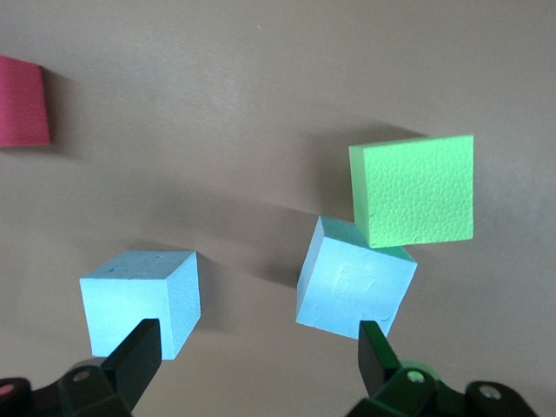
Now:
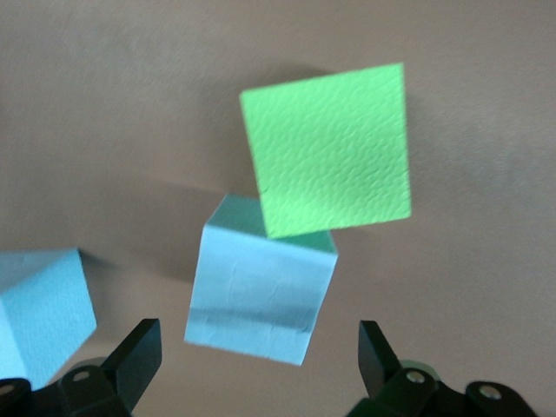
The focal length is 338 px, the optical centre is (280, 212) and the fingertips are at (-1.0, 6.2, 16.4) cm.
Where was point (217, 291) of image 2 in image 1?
[326, 285]
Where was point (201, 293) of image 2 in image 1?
[314, 286]
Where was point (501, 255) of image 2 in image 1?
[532, 276]
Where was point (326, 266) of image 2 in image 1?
[408, 271]
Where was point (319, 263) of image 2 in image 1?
[403, 269]
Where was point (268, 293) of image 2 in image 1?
[364, 288]
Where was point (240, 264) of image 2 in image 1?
[346, 266]
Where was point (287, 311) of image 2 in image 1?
[376, 303]
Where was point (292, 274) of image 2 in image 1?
[383, 275]
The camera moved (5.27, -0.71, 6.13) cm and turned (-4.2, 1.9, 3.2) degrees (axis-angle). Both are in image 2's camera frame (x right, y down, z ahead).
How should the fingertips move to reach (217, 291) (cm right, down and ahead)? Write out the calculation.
Same point in image 1: (326, 285)
Lens distortion: small
With the camera's turn undone = (326, 285) rotated by (4.2, -1.9, -3.2) degrees = (317, 257)
Shift in x = 317 − 217 = 100 px
Pixels from centre = 317 − 280 = 37 px
Depth = (focal length × move right − pixels from centre × move ahead) ÷ shift = (338 × 5.27 − 37 × 6.13) ÷ 100 = (1781.26 − 226.81) ÷ 100 = 1554.45 ÷ 100 = 15.5 cm
Right of the camera = (x − centre x) × depth ÷ focal length = (217 − 280) × 15.5 ÷ 338 = -2.9 cm
Down from the camera = (y − centre y) × depth ÷ focal length = (291 − 212) × 15.5 ÷ 338 = 3.6 cm
From the fingertips = (right, down, depth) − fingertips = (-2.9, 3.6, 15.5) − (-1.0, 6.2, 16.4) = (-1.9, -2.6, -0.9) cm
If I closed now, would that point be between the fingertips? no
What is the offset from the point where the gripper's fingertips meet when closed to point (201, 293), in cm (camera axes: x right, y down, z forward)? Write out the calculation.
Same point in image 1: (314, 286)
Lens distortion: small
With the camera's turn undone = (314, 286) rotated by (4.2, -1.9, -3.2) degrees = (306, 259)
Shift in x = 306 − 201 = 105 px
Pixels from centre = 306 − 280 = 26 px
Depth = (focal length × move right − pixels from centre × move ahead) ÷ shift = (338 × 5.27 − 26 × 6.13) ÷ 105 = (1781.26 − 159.38) ÷ 105 = 1621.88 ÷ 105 = 15.4 cm
Right of the camera = (x − centre x) × depth ÷ focal length = (201 − 280) × 15.4 ÷ 338 = -3.6 cm
Down from the camera = (y − centre y) × depth ÷ focal length = (293 − 212) × 15.4 ÷ 338 = 3.7 cm
From the fingertips = (right, down, depth) − fingertips = (-3.6, 3.7, 15.4) − (-1.0, 6.2, 16.4) = (-2.6, -2.5, -1.0) cm
If I closed now, would that point be between the fingertips? no
